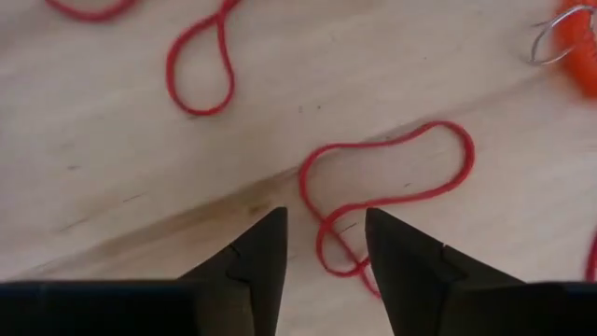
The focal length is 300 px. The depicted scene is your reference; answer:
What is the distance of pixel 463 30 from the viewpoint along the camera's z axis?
0.408 feet

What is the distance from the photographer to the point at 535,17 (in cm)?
13.1

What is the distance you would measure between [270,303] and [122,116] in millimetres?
77

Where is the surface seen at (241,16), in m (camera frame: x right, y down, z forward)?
(-0.021, -0.054, 0.104)

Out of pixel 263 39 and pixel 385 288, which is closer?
pixel 385 288

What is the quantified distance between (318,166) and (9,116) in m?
0.10

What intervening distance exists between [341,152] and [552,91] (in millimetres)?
106

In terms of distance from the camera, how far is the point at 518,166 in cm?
13.9

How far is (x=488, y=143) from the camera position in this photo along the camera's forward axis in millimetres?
134

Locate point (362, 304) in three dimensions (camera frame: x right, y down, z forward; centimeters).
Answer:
(2.6, 5.7, 12.9)

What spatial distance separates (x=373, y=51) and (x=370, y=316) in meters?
0.11

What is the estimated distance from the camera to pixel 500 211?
5.49 inches

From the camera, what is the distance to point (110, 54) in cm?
9.7

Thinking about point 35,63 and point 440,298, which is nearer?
point 440,298

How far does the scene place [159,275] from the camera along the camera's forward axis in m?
0.11

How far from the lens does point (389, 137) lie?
12.3cm

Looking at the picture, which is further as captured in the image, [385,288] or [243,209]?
[243,209]
